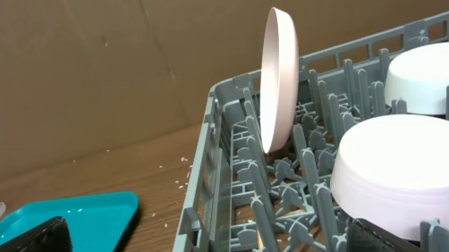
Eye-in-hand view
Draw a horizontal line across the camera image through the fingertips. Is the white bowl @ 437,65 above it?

Yes.

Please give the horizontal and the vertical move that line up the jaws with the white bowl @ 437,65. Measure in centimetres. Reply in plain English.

25.9 cm to the right and 0.0 cm up should do it.

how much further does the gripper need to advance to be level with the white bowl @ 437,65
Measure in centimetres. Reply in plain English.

Approximately 25.5 cm.

